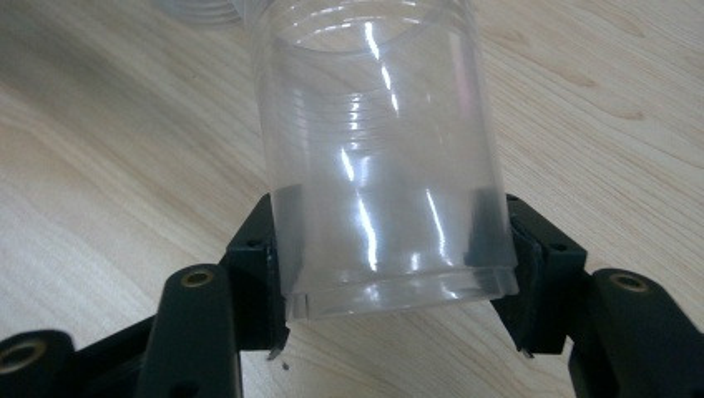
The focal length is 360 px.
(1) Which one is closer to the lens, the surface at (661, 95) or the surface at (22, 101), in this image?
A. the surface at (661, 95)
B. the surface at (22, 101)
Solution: B.
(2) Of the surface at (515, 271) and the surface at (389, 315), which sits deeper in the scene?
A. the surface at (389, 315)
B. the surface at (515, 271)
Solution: A.
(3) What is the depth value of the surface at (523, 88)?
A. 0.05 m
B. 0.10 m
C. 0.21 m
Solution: C.
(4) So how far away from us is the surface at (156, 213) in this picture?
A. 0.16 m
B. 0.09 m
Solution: A.
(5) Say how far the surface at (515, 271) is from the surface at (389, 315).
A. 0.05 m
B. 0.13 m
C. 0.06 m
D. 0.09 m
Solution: D.
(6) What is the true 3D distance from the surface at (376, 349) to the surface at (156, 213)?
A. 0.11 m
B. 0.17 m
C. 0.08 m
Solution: A.
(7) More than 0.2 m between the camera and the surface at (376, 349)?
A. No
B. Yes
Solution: A.
